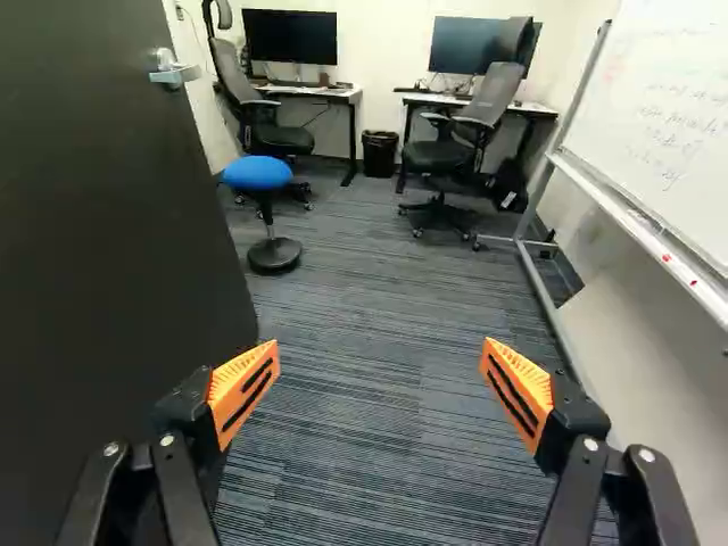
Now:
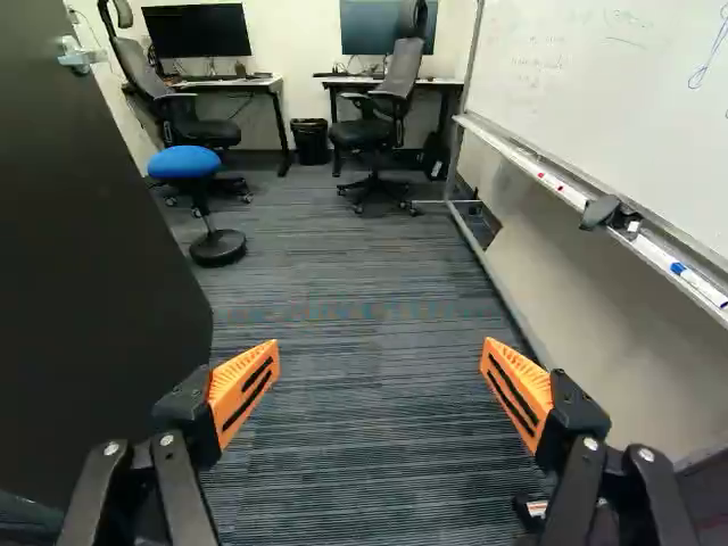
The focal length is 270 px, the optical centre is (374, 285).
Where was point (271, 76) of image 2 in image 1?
[351, 87]
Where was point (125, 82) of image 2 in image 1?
[216, 80]
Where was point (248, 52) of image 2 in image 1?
[334, 62]
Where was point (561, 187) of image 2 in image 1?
[694, 281]
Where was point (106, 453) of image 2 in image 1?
on the gripper
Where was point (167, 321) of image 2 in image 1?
[214, 349]
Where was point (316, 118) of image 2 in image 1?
[388, 132]
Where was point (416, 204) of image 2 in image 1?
[482, 238]
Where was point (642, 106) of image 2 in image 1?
out of view
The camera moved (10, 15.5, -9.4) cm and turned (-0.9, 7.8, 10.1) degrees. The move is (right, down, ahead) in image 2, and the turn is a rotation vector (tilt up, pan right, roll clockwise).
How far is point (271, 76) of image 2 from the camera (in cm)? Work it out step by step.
Match in image 1: (351, 87)
Lens distortion: small
With the camera's turn undone = (351, 87) rotated by (0.9, -7.8, -10.1) degrees = (276, 85)
Disparity in y = 85 - 76 = 9 px, too small to triangulate
Estimated depth ~ 249.2 cm
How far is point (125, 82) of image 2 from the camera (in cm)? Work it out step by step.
Match in image 1: (216, 80)
Lens distortion: too large to triangulate
Estimated depth ~ 214.0 cm
